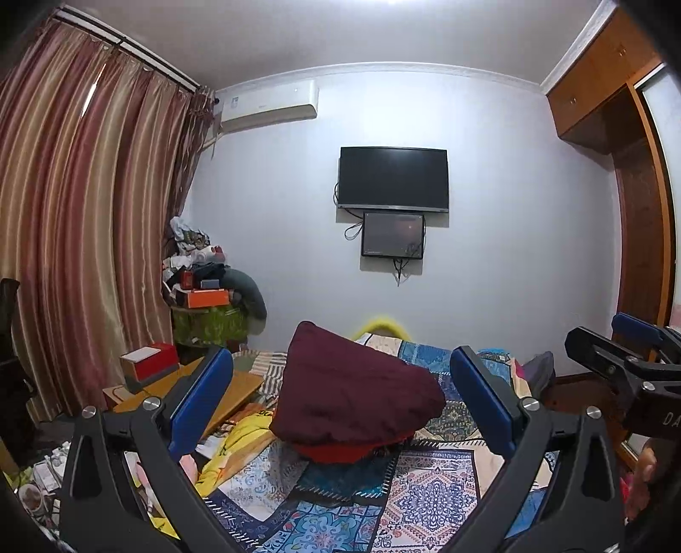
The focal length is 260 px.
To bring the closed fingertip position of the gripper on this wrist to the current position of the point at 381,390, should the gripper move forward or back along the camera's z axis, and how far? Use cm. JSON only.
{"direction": "forward", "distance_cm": 30.4}

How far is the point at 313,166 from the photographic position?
173.8 centimetres

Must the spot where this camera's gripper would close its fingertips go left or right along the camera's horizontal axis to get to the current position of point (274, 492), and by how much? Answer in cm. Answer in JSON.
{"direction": "left", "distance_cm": 12.9}

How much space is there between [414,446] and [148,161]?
2081 millimetres

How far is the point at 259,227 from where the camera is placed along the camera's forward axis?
5.993ft

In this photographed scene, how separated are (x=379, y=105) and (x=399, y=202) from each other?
2.620 feet

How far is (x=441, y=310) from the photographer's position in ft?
5.40

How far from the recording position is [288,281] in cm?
181.3

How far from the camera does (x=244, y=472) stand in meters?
0.38

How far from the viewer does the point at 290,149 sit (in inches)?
69.36

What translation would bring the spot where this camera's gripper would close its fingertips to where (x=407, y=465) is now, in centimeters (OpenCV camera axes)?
(13.8, 35.9, 29.3)

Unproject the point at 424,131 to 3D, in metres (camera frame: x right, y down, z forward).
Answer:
(0.590, -1.019, 1.575)

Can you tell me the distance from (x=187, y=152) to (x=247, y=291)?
4.142ft

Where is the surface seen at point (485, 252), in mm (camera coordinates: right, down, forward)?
(968, -154, 1560)

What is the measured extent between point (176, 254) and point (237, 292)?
0.68m

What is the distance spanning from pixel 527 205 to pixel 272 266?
191.0 centimetres

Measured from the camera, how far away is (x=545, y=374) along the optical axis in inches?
48.46

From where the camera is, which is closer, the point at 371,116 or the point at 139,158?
the point at 139,158

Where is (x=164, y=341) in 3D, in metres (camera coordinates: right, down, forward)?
(-1.164, 0.433, 1.395)

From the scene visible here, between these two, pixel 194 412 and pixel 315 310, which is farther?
pixel 315 310

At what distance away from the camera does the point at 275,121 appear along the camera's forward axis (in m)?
1.77

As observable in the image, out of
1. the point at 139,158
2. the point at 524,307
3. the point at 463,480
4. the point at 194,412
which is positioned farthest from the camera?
the point at 524,307

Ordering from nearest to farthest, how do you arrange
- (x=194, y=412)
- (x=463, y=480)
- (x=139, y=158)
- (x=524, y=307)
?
(x=194, y=412)
(x=463, y=480)
(x=139, y=158)
(x=524, y=307)

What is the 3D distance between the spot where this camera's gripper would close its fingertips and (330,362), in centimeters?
40.4

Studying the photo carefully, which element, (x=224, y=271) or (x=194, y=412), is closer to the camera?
(x=194, y=412)

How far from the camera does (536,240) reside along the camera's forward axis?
1.47m

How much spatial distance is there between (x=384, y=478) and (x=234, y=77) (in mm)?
2692
